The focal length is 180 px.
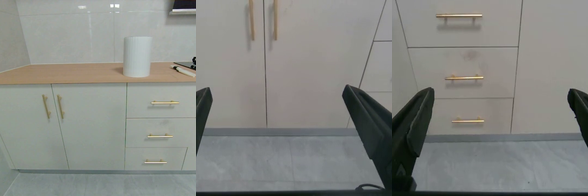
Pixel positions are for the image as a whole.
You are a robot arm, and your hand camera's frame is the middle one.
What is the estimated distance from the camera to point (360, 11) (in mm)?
655

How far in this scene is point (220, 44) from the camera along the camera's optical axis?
64.7 cm

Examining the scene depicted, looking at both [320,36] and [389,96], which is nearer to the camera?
[320,36]

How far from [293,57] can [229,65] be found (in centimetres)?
26.4

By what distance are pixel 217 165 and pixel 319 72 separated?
0.674m

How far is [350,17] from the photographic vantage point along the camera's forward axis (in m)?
0.662

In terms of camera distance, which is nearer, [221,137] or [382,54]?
[382,54]

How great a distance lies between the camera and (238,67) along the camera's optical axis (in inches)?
28.01

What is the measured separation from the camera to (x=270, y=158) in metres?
0.914

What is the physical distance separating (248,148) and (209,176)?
0.784 ft

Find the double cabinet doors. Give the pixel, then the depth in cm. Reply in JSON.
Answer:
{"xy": [263, 60], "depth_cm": 70.9}

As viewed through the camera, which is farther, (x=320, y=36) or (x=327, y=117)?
(x=327, y=117)

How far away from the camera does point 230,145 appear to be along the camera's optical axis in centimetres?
94.9

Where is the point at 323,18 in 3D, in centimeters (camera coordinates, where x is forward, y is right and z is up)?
(65.0, 10.2, 28.3)

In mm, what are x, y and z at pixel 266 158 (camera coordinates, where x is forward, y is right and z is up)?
(911, -149, -320)

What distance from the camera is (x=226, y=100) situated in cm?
80.1

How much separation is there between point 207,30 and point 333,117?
0.703 meters

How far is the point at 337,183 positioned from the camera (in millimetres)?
843
